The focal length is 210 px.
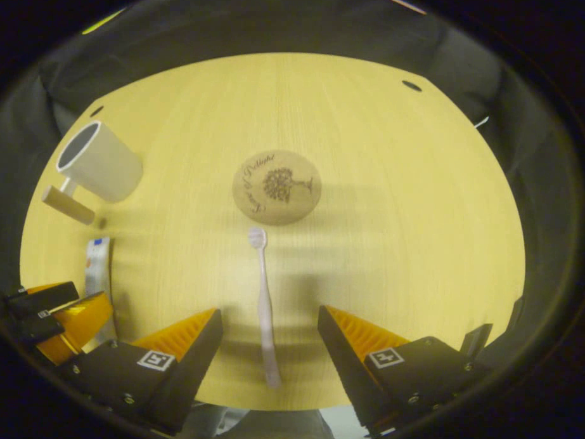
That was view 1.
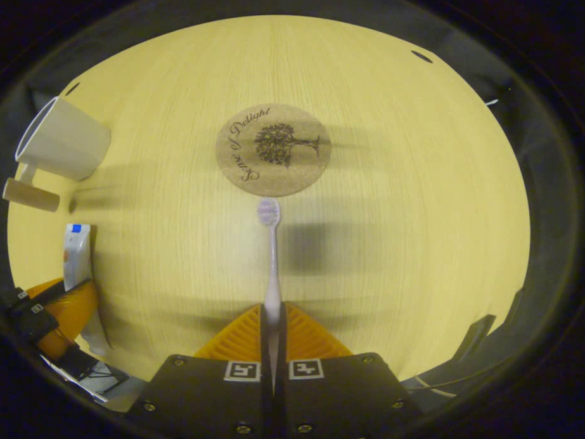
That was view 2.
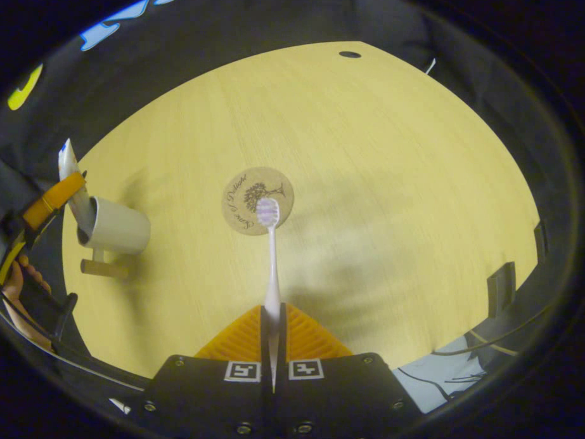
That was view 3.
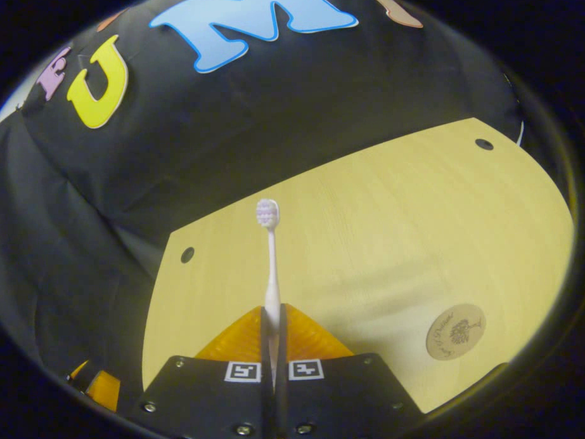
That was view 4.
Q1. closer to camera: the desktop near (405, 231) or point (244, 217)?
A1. The desktop near (405, 231), it seems.

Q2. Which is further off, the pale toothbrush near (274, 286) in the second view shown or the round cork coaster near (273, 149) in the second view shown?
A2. It's the round cork coaster.

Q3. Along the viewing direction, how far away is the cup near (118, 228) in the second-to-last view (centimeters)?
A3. About 22.9 cm from the camera.

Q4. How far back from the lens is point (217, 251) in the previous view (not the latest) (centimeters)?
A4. It's 26.1 cm away.

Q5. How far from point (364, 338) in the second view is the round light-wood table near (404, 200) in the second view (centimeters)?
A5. Approximately 15.0 cm.

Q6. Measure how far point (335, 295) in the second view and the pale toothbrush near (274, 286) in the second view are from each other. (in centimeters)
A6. Roughly 5.5 cm in a straight line.

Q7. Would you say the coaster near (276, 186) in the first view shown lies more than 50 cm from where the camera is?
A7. nope

